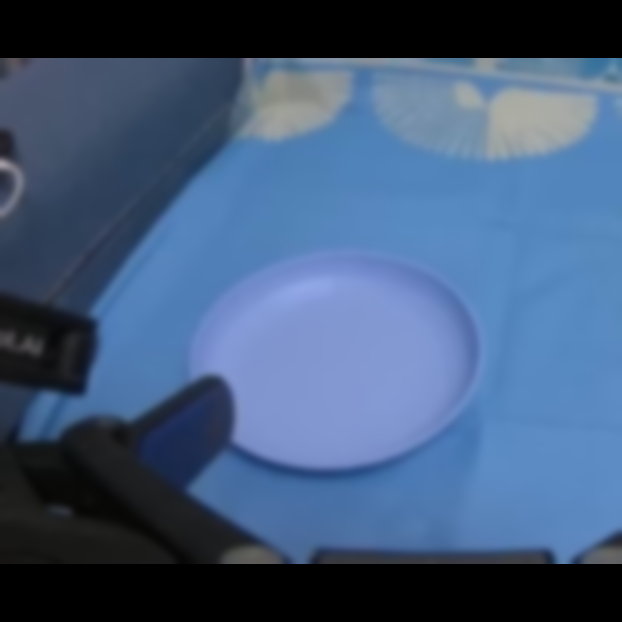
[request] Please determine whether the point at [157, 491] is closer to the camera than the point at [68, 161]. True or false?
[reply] true
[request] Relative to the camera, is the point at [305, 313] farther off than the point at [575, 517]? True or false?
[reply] true
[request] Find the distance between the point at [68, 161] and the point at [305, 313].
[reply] roughly 24.0 centimetres
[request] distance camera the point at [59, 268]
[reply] It's 47.9 centimetres away.
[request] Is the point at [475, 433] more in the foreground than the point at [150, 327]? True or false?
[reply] true
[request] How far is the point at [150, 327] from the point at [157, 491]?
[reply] Looks like 42.9 centimetres.
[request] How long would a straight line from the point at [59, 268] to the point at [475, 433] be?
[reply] About 34.8 centimetres.
